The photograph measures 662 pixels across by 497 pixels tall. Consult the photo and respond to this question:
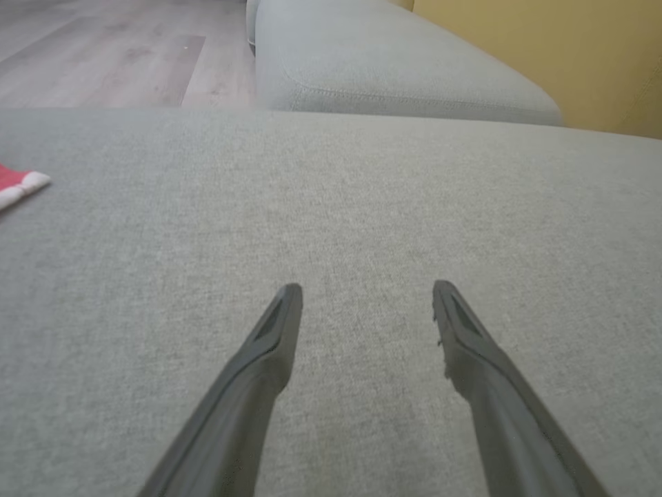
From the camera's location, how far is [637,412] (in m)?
0.119

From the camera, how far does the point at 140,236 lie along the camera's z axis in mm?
171

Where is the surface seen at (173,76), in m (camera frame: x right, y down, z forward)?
(-0.645, -0.709, 1.466)

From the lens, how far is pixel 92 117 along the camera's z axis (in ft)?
0.908

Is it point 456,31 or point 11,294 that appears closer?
point 11,294

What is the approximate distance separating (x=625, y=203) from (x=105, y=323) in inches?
13.09

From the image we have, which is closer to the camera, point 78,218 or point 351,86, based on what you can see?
point 78,218

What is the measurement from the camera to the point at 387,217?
0.637ft

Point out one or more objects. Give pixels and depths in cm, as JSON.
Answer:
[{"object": "wooden floor", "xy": [62, 47], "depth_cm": 162.0}, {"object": "yellow cushion", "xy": [614, 55], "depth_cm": 56.3}]

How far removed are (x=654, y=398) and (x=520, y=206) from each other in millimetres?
130

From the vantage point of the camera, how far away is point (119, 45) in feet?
5.612

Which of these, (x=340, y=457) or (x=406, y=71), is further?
(x=406, y=71)

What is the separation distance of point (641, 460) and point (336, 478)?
11.5 centimetres

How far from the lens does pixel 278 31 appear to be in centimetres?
76.2

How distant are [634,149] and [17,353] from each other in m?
0.525

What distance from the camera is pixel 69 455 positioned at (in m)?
0.102

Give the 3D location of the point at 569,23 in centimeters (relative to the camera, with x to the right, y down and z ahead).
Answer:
(49.2, -47.1, 65.2)

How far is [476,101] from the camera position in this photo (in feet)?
1.861
